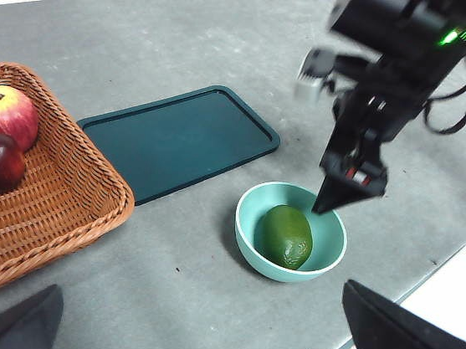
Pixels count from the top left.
With the bowl @ (329, 236) as the reference, the dark tray @ (169, 144) lies to the left in the picture.
Looking at the image, the bowl @ (329, 236) is positioned relative to the dark tray @ (169, 144) in this vertical direction: down.
